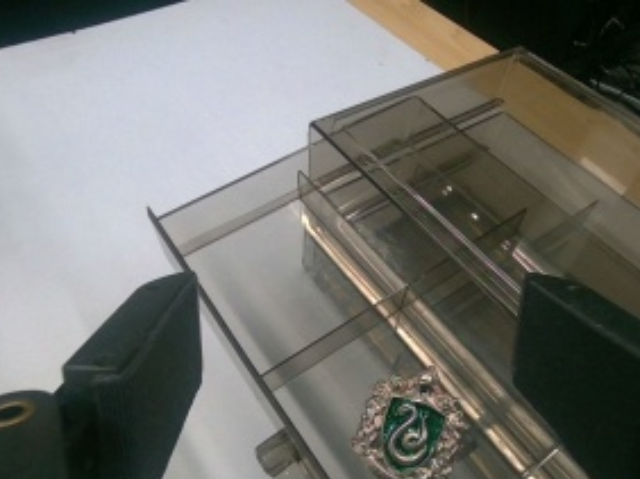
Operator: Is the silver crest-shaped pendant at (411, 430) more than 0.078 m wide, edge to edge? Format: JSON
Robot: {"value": false}
